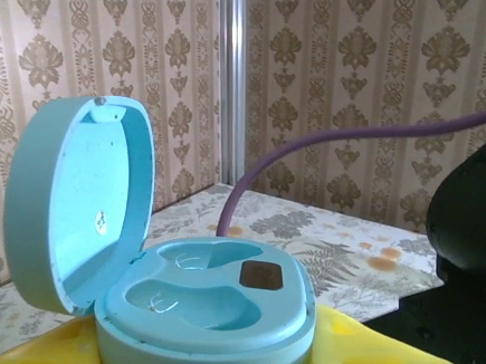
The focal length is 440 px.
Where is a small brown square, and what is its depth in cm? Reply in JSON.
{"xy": [263, 276], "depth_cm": 8.8}
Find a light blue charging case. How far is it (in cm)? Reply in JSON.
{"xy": [206, 318], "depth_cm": 7.8}
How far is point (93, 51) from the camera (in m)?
0.67
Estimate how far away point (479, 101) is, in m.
0.67
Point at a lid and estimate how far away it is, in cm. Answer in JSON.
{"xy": [79, 187], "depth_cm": 9.0}
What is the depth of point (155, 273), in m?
0.09
